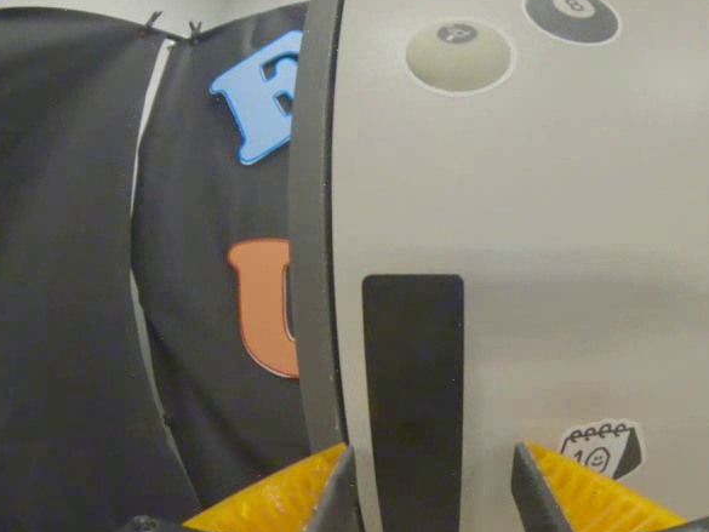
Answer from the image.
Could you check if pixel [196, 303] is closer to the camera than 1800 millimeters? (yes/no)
Yes.

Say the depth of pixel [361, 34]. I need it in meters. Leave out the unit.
0.135

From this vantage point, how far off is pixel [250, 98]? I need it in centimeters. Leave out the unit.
81.3

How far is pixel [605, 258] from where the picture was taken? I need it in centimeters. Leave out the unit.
10.9

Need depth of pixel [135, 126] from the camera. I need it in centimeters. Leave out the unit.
82.3

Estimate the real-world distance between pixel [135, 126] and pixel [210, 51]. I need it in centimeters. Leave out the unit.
30.8

